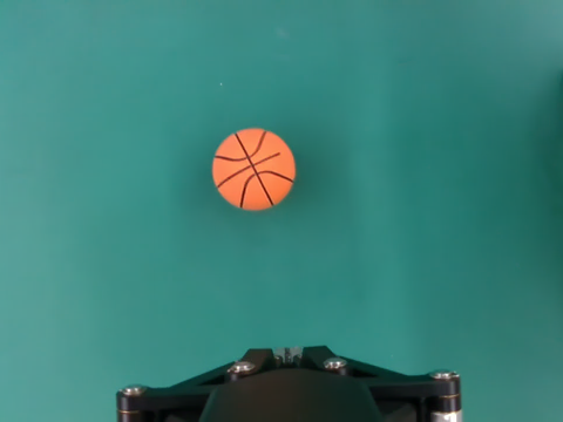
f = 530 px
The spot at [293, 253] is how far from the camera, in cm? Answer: 42.4 cm from the camera.
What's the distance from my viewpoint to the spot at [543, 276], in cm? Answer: 42.1 cm.
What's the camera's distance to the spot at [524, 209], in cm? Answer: Maybe 42.2 cm.
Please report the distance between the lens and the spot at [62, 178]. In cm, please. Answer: That's 42.6 cm.
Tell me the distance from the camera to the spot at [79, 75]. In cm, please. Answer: It's roughly 42.9 cm from the lens.
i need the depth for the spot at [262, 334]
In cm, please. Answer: Close to 42.2 cm.
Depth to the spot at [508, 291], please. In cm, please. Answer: Its depth is about 42.1 cm.
